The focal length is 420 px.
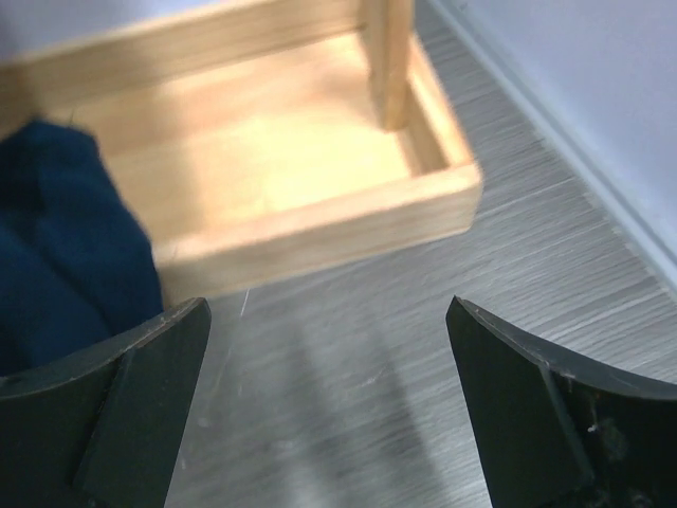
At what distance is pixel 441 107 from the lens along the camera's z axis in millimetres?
259

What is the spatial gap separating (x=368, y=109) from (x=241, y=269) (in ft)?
0.553

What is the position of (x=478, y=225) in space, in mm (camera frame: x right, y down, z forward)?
(97, -22, 276)

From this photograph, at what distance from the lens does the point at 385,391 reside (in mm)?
236

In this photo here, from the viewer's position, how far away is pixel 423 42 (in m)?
0.368

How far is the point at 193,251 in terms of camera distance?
234 mm

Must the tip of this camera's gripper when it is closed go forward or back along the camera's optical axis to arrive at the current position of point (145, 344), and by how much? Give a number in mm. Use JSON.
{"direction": "back", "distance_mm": 48}

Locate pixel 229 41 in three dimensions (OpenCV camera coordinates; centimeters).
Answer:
(-9.1, -18.9, 35.9)

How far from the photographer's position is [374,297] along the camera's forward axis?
0.858 ft

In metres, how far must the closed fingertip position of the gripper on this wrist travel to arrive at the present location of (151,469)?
0.072

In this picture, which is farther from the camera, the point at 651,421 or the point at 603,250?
the point at 603,250

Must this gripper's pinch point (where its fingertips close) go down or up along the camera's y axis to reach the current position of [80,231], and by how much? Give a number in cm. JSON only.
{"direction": "up", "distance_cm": 3.3}

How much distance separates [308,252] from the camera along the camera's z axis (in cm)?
25.6

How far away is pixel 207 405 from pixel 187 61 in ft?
0.965

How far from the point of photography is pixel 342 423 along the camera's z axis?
0.756 feet

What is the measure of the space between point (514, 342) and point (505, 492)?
0.038 metres

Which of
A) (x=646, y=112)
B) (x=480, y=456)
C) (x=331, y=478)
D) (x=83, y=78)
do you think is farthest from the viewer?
(x=83, y=78)

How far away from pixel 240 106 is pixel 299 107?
52 mm

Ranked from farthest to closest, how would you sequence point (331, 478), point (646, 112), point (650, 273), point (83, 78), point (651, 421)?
point (83, 78)
point (646, 112)
point (650, 273)
point (331, 478)
point (651, 421)

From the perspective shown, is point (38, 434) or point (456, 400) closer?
point (38, 434)

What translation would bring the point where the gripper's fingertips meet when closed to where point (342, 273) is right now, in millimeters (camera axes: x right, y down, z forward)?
(8, -8, 123)

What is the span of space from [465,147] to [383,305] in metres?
0.106

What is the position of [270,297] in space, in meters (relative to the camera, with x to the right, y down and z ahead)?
(-0.041, 0.025, 0.270)

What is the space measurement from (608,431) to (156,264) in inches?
8.81

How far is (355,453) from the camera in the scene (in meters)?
0.223

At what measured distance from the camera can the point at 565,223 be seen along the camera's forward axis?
0.883 ft

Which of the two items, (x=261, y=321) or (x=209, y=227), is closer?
(x=261, y=321)
